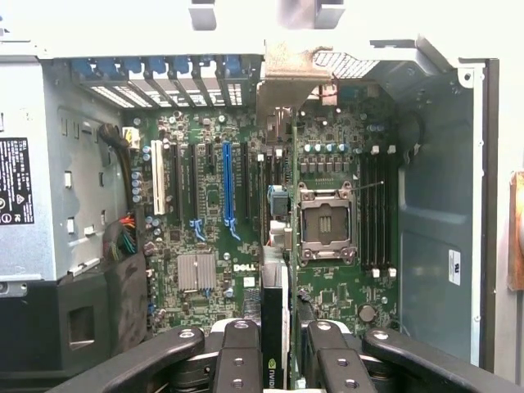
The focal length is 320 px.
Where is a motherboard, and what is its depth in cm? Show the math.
Location: (214, 175)
Edges: (147, 233), (396, 205)
Size in pixels = √((396 - 147)² + (233 - 205)²) = 251 px
Physical size ≈ 30.6 cm
Depth = focal length · physical size / size in pixels = 320 · 30.6 / 251 = 39.0 cm
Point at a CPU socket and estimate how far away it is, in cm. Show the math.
Location: (328, 210)
Edges: (327, 190), (328, 258)
Size in pixels = √((328 - 327)² + (258 - 190)²) = 68 px
Physical size ≈ 8.3 cm
Depth = focal length · physical size / size in pixels = 320 · 8.3 / 68 = 39.1 cm
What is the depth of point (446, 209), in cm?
30.0
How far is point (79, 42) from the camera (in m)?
0.229
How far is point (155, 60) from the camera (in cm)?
25.8
